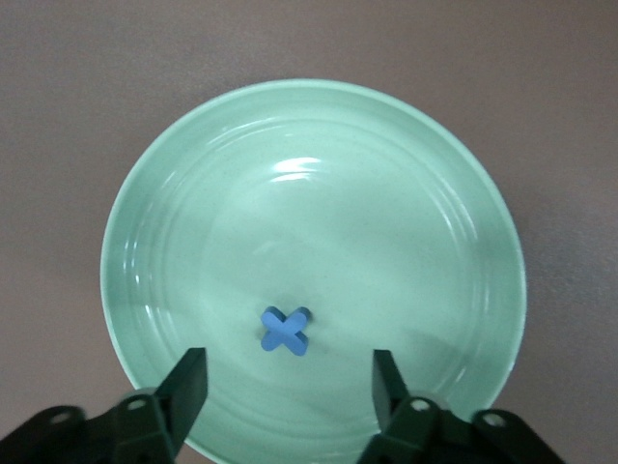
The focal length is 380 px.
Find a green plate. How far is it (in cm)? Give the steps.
Location: (319, 195)
Edges: (115, 346), (499, 194)
Apparent size = sqrt((499 - 115)^2 + (346 - 194)^2) = 413 px
Actual size ≈ 19.5 cm
Distance from the camera = focal length * actual size / apparent size = 380 * 19.5 / 413 = 17.9 cm
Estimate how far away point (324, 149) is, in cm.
17.7
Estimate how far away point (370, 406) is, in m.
0.198
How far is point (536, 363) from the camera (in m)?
0.193
